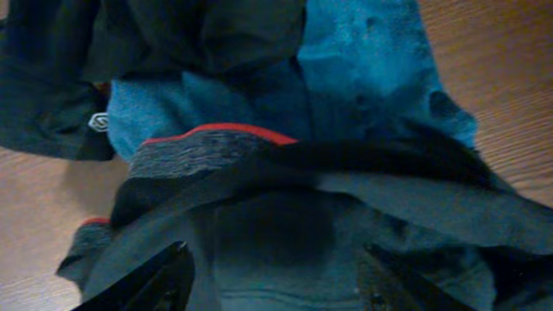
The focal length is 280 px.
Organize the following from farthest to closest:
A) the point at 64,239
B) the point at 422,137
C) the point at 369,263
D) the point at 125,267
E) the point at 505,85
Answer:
the point at 64,239 → the point at 505,85 → the point at 422,137 → the point at 125,267 → the point at 369,263

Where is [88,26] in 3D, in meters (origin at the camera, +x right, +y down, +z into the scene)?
(-0.123, -0.085, 0.184)

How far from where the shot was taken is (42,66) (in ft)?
0.645

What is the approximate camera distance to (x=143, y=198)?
0.150 metres

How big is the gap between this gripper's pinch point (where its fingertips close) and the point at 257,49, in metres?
0.123

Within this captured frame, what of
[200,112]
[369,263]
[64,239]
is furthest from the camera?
[64,239]

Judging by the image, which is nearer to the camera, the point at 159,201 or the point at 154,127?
the point at 159,201

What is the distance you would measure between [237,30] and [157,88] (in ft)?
0.259

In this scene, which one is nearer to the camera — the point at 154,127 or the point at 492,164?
the point at 154,127

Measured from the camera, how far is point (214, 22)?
5.88 inches

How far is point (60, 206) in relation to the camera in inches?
10.28

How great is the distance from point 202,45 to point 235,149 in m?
0.061

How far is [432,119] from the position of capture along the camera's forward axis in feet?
0.720

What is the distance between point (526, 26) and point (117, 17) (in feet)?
1.034

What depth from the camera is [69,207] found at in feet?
0.857

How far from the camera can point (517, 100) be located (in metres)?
0.242

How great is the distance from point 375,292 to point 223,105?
0.148 metres

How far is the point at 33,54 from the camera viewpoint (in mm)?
192

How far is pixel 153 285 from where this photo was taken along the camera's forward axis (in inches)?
2.68

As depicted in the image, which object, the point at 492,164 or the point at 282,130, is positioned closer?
the point at 282,130

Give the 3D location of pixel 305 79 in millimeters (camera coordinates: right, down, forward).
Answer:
(23, -55, 204)

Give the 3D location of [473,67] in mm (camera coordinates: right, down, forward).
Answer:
(171, -75, 239)

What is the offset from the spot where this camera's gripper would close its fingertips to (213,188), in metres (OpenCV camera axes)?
(-0.026, -0.020, 0.027)

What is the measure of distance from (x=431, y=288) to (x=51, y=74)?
0.257 meters

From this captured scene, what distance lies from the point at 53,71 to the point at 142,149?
97 millimetres

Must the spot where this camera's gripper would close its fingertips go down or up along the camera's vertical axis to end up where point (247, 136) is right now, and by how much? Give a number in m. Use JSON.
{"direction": "up", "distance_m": 0.046}

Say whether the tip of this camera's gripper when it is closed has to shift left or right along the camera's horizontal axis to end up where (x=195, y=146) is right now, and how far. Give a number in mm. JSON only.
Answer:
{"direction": "left", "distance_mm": 46}
